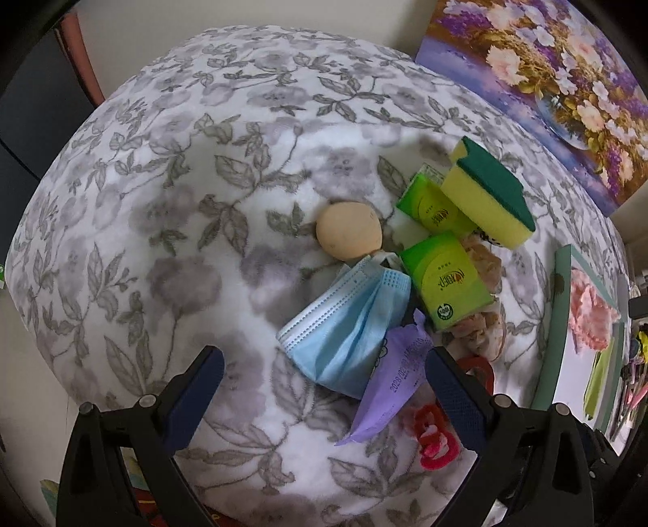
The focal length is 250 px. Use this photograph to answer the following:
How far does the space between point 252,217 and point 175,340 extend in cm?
11.4

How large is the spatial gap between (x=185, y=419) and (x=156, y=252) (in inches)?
6.22

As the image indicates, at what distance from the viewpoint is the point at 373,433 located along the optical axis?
13.4 centimetres

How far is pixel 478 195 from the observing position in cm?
12.9

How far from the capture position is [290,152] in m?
0.209

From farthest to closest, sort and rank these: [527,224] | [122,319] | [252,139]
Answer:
1. [252,139]
2. [122,319]
3. [527,224]

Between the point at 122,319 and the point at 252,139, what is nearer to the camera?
the point at 122,319

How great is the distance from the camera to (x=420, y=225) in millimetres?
202

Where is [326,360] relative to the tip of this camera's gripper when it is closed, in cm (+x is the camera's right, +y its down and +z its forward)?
(0.3, 1.5, 1.5)

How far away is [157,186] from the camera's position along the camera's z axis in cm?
19.0

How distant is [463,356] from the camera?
17.5 cm

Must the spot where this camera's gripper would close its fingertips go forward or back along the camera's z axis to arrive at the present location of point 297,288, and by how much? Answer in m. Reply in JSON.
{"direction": "forward", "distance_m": 0.048}

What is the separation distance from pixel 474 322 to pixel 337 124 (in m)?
0.216

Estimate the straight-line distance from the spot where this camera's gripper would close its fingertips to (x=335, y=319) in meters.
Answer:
0.027

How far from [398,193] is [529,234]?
12.0 cm

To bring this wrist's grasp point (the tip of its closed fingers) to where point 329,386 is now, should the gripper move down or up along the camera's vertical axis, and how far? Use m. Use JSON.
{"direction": "down", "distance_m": 0.033}

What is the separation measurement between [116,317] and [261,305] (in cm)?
13.5

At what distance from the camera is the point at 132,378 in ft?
0.480

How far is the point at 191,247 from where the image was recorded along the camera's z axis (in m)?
0.178

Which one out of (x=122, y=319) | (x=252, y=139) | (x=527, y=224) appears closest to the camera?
(x=527, y=224)

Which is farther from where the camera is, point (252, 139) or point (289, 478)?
point (252, 139)

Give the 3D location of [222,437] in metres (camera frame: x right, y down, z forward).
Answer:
(-0.073, 0.116, 0.145)

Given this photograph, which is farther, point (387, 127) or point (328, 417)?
point (387, 127)

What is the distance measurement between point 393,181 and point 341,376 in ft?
0.569

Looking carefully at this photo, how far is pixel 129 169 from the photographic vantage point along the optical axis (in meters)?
0.193

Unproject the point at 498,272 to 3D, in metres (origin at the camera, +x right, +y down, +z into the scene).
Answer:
(0.139, -0.005, 0.161)

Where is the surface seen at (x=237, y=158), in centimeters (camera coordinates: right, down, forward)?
(-8.0, -11.2, 20.3)
